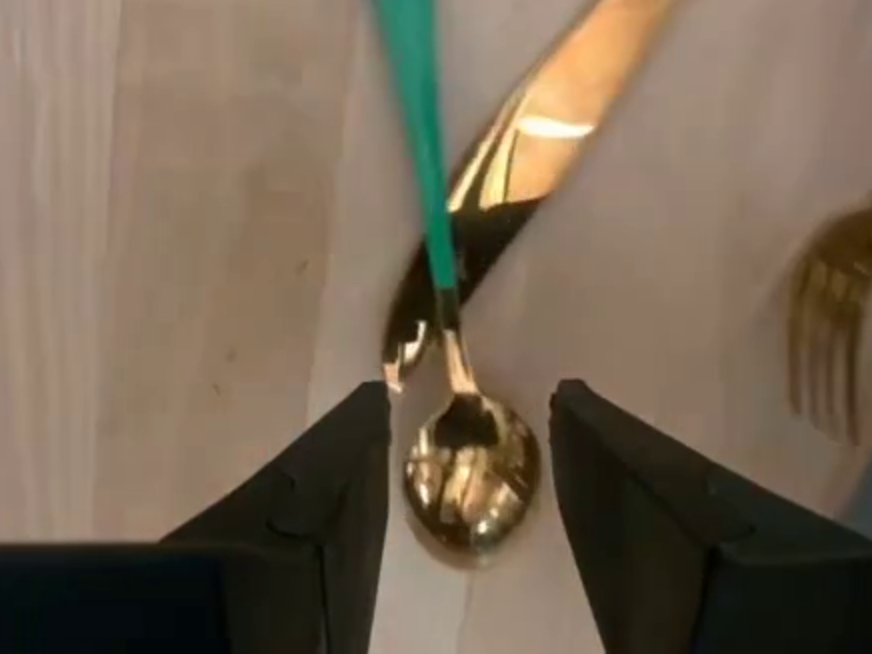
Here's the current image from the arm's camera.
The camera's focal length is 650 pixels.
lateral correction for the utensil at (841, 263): right
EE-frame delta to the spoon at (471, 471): right by 0.006 metres, down by 0.034 metres, forward by 0.030 metres
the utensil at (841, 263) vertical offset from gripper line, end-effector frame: up by 0.009 metres
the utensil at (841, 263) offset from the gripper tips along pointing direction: 0.053 metres
